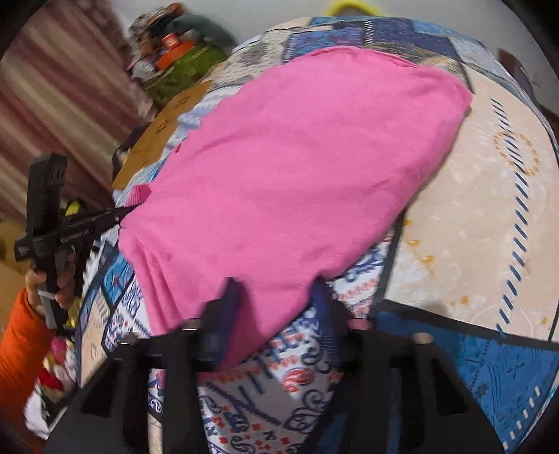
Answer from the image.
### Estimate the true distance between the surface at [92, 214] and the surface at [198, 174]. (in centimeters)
16.6

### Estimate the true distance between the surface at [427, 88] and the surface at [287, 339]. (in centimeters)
23.0

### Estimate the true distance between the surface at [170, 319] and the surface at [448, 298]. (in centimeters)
17.1

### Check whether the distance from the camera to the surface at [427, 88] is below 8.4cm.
no

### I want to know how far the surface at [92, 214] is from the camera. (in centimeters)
20.1

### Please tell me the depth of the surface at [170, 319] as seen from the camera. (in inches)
4.7

